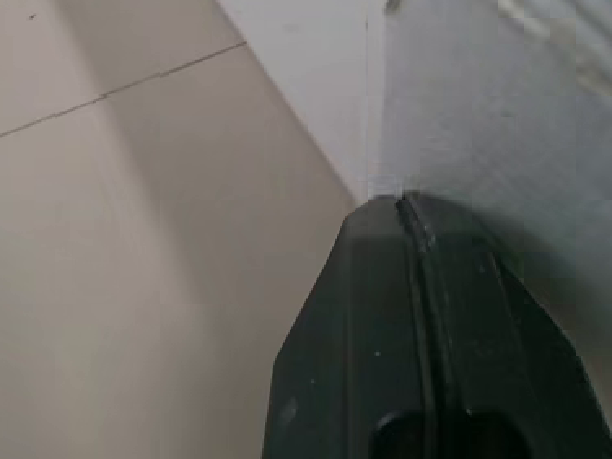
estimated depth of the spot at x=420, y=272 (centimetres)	7.0
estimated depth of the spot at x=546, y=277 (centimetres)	7.6
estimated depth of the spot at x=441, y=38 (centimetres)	7.1
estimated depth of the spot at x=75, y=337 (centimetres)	14.2
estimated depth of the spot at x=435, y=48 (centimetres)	7.3
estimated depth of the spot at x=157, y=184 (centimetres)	16.2
